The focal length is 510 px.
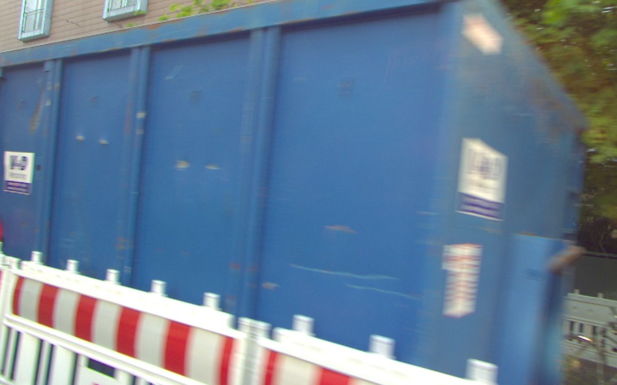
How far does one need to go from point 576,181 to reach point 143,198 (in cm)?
310

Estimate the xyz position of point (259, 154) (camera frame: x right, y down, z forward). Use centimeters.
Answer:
(-22, -17, 247)

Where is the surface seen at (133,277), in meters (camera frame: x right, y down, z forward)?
(-1.01, 0.48, 3.07)

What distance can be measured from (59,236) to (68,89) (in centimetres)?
96

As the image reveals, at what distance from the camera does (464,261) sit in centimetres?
203

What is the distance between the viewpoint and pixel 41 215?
377cm

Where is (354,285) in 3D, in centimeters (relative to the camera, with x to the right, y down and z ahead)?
(19, 38, 212)

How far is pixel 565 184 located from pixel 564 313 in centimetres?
90

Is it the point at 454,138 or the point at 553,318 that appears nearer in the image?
the point at 454,138

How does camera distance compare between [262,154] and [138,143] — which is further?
[138,143]

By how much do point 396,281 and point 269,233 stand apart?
71cm

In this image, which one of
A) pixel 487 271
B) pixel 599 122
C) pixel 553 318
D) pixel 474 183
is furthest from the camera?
pixel 599 122

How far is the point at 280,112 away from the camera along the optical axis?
7.95 ft

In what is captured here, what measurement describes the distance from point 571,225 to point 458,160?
235 cm

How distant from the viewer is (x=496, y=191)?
91.9 inches

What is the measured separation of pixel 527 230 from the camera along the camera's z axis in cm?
273

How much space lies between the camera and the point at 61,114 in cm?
375

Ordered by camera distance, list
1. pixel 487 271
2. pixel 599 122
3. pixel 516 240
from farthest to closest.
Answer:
pixel 599 122, pixel 516 240, pixel 487 271

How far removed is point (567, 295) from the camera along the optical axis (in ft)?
9.54

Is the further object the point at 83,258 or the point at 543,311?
the point at 83,258

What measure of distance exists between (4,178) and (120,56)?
64.3 inches

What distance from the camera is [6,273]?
3.67m

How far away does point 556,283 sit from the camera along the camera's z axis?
290cm
